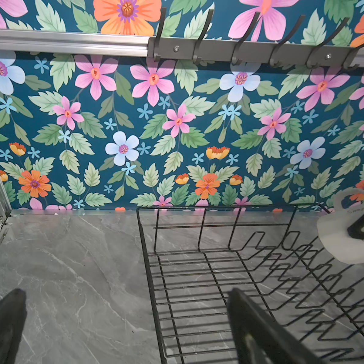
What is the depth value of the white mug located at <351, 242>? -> I'd say 40.0 centimeters.
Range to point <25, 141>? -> Around 41.8 centimeters.
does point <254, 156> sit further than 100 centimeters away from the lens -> No.
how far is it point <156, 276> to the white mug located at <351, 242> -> Looks like 33.1 centimeters.
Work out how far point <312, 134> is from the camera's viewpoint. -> 62.9 centimeters.
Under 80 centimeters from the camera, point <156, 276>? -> Yes.
